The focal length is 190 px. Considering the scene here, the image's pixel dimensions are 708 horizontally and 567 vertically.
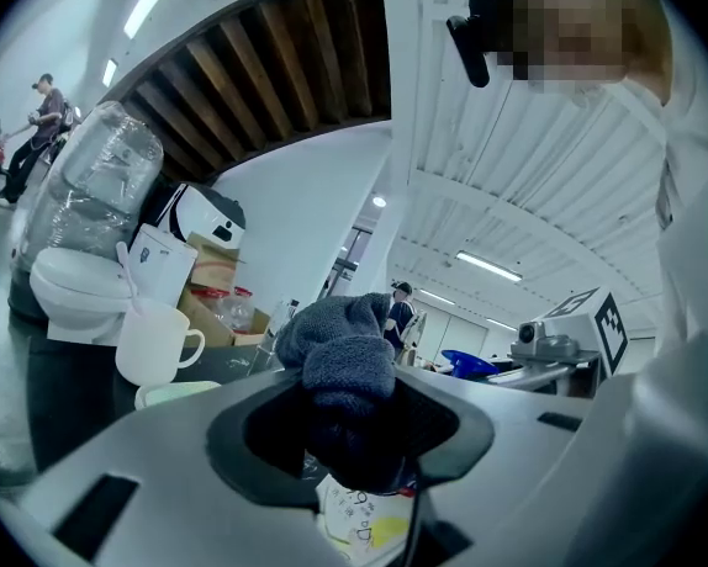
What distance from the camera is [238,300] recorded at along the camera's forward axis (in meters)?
1.086

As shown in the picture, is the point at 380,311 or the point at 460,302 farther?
the point at 460,302

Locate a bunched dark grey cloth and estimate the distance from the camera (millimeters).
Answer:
(344, 358), 77 millimeters

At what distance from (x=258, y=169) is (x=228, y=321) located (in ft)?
4.816

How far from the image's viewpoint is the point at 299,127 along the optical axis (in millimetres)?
1385

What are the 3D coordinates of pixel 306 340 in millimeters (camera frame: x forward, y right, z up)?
(93, -25, -30)

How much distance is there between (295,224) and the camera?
1344mm

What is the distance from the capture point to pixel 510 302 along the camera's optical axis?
12.616 ft

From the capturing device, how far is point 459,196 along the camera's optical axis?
1.846m

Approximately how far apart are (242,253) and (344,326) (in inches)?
60.75

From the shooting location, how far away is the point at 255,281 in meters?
1.277

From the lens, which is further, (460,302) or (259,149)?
(460,302)

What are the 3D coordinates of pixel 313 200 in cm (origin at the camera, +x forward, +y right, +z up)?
(137.5, -31.6, 66.2)

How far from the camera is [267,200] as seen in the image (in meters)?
1.422

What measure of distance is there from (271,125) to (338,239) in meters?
1.268

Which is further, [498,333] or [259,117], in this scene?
[498,333]

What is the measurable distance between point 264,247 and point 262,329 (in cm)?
62.1

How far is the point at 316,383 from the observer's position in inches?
2.83
